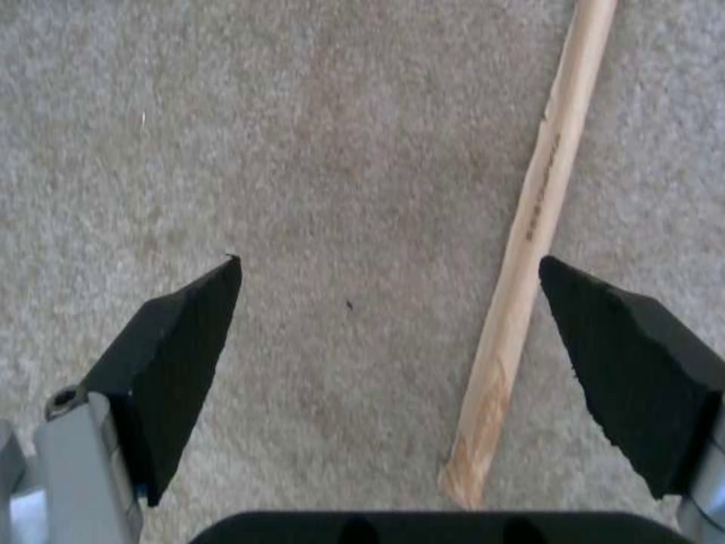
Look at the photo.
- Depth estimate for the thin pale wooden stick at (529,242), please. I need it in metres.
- 0.167 meters
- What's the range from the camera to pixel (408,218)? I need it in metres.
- 0.180 meters
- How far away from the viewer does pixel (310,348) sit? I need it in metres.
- 0.190 meters
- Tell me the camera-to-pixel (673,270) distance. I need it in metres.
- 0.170 meters
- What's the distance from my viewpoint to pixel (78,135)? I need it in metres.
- 0.182 meters
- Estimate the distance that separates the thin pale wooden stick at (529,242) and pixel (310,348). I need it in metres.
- 0.114 meters
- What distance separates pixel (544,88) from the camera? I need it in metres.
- 0.169 meters
